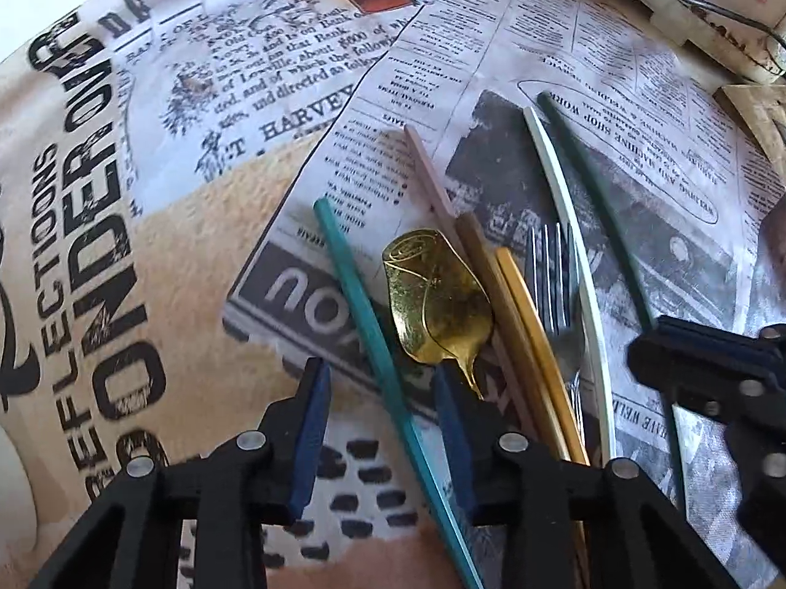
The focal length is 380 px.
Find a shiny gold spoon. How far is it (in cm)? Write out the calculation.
Position in the image: (439, 305)
Opposite edges: (396, 328), (487, 299)
Apparent span = √((487 - 396)² + (328 - 299)²) = 96 px
Physical span ≈ 3.1 cm
Distance = focal length × physical span / apparent span = 380 × 3.1 / 96 = 12.3 cm
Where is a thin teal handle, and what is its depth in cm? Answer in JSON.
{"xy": [360, 308], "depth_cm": 12.9}
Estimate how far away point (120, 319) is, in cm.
13.0
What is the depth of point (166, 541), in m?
0.05
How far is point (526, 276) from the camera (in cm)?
13.5
